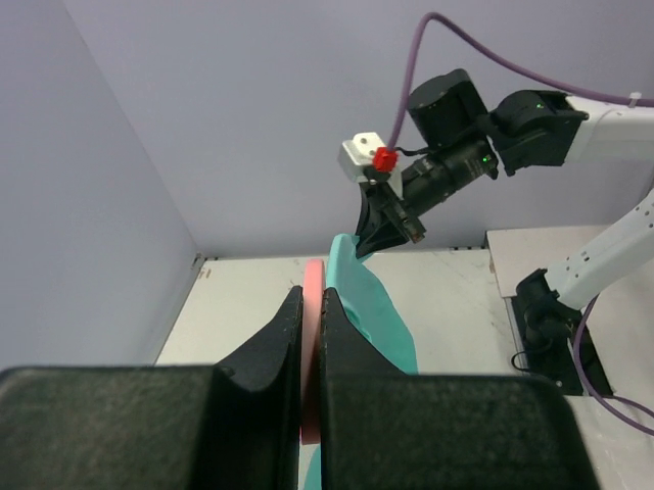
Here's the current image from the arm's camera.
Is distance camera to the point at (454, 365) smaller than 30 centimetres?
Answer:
No
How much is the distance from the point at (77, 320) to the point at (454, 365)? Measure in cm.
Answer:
~66.1 centimetres
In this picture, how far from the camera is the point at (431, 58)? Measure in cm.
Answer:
~68.0 centimetres
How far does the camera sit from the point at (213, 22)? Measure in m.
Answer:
~0.687 metres
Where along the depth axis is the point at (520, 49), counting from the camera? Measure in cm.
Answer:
~65.6 centimetres
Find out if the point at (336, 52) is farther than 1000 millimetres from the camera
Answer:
No
